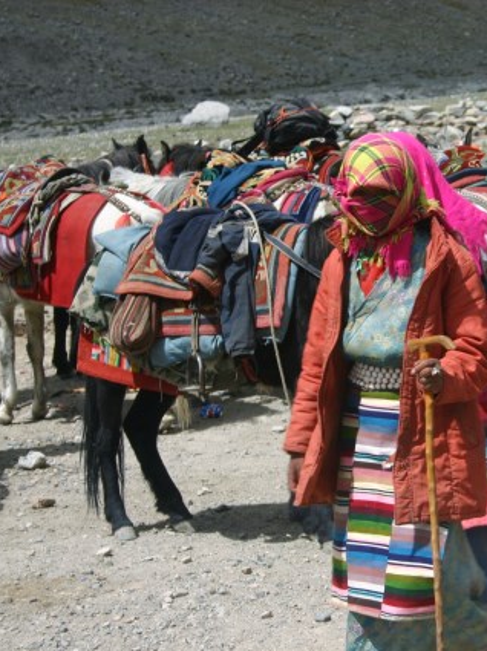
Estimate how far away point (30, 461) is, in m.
7.29
